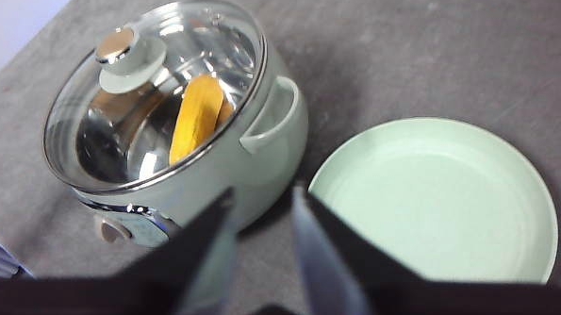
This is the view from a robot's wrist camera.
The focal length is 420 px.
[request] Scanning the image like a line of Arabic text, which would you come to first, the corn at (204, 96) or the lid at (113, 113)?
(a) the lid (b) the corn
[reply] (b) the corn
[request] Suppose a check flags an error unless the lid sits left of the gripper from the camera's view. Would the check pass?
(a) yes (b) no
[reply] (a) yes
